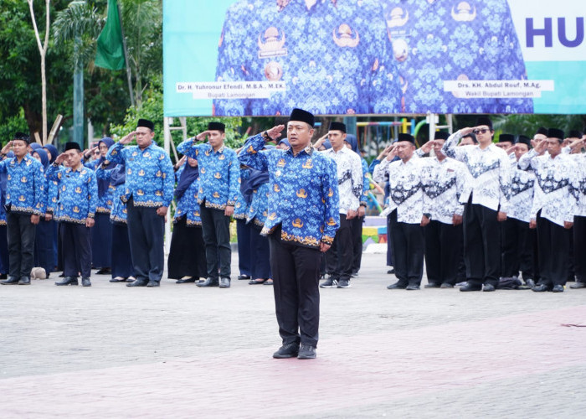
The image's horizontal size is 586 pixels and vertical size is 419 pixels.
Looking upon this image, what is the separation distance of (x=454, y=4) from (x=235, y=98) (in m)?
4.35

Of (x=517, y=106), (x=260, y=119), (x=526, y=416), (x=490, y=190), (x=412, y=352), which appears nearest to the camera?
(x=526, y=416)

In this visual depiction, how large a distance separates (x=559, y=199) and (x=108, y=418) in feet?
30.0

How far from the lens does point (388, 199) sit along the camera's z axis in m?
16.2

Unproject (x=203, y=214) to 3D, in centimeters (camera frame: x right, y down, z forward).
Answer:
(-122, 6, 1566)

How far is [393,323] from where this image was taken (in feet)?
37.2

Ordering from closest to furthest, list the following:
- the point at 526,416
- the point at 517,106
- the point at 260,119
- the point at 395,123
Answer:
the point at 526,416 → the point at 517,106 → the point at 395,123 → the point at 260,119

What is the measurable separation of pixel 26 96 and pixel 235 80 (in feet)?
48.6

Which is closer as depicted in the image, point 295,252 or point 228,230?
point 295,252

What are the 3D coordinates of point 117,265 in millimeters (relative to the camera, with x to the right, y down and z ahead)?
(-2552, 810, 16750)

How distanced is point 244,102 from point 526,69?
5185mm

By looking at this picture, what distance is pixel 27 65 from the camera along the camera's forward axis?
114ft

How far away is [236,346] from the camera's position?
9.67 meters

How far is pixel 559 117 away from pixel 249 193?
21332 millimetres

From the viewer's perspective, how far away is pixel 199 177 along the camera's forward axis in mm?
15664

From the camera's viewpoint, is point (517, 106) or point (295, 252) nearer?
point (295, 252)

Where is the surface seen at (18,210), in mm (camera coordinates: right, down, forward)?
(-3744, 17, 15719)

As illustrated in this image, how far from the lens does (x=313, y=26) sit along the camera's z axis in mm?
21062

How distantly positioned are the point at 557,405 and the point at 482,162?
25.4 feet

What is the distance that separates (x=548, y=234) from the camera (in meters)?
14.7

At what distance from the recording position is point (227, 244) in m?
15.7

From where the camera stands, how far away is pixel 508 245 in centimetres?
1554

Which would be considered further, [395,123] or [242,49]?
[395,123]
